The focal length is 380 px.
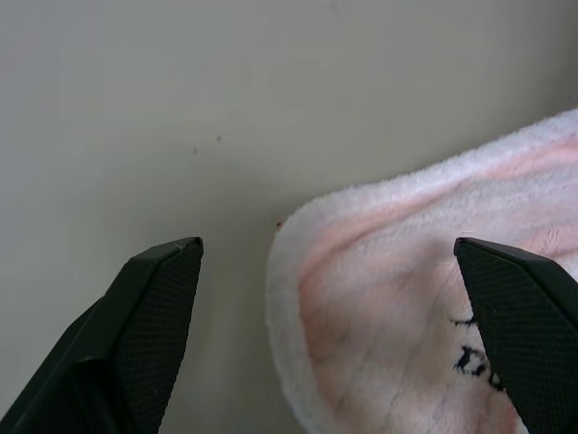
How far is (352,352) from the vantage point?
0.371 ft

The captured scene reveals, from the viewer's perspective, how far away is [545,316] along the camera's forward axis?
0.222ft

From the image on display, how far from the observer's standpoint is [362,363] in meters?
0.111

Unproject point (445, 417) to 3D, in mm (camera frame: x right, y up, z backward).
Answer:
(43, -56, -104)

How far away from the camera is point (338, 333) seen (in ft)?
0.379

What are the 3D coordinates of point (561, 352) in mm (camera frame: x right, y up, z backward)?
(46, -23, -64)

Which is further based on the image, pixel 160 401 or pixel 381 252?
pixel 381 252

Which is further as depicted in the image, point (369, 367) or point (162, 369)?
point (369, 367)

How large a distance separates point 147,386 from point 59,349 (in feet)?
0.053

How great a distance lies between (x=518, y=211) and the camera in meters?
0.128

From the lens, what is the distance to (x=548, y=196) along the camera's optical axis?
0.129 m

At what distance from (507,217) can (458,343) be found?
46 millimetres

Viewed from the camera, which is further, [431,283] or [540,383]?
[431,283]

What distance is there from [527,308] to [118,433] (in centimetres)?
7.6

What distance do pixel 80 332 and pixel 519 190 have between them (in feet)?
0.440

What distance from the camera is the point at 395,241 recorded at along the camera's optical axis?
12.6 cm

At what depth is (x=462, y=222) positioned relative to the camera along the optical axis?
127 millimetres

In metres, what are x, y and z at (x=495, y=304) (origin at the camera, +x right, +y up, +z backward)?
(0.046, -0.019, -0.084)

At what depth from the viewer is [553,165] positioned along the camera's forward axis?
13.3 centimetres

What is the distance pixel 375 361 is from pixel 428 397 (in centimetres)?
1.7

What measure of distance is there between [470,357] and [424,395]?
0.018m
